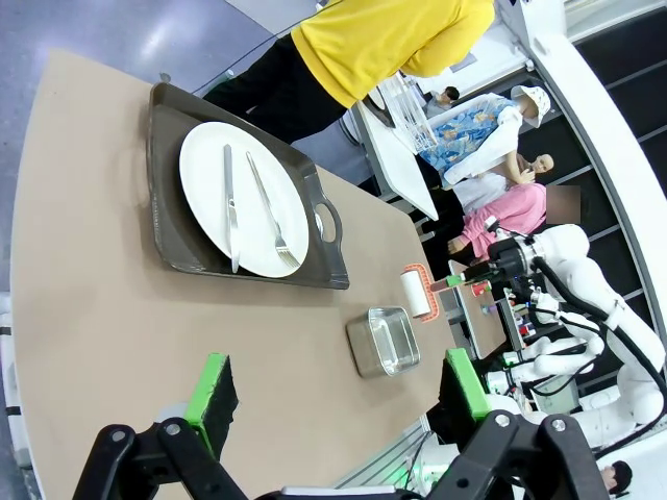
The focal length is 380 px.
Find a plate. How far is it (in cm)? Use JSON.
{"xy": [202, 176], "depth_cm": 48.0}
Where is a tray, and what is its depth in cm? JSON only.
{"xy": [177, 111], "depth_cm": 49.2}
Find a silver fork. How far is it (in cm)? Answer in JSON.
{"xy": [288, 257], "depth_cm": 56.6}
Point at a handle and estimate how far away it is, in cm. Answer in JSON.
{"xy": [257, 179], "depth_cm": 58.6}
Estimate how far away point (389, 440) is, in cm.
63.1
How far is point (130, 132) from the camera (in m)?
0.41
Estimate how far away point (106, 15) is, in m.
1.42
